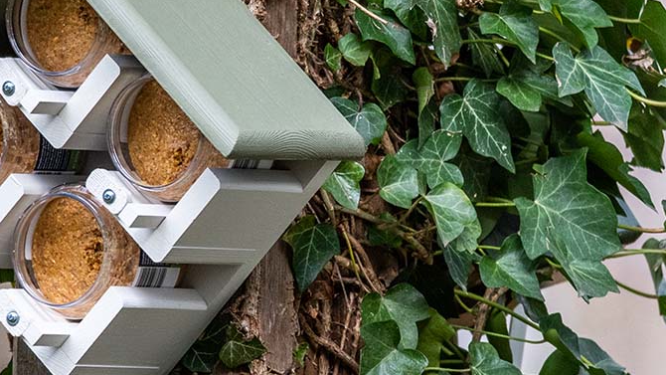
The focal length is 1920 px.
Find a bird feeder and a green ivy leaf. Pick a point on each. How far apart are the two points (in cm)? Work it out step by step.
Bird feeder: pixel (77, 119), depth ~ 108.8 cm
Green ivy leaf: pixel (567, 214), depth ~ 118.4 cm
Offset across the image ~ 30.1 cm
Depth offset = 118.4 - 108.8 = 9.6 cm
Distance = sqrt(offset across the image**2 + depth offset**2) = sqrt(30.1**2 + 9.6**2) = 31.6 cm
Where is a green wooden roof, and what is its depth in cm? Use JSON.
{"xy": [132, 8], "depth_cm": 105.1}
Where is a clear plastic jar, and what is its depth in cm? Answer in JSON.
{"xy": [79, 253], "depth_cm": 111.5}
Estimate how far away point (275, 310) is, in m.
1.17
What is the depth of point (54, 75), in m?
1.11
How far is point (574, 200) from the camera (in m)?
1.18
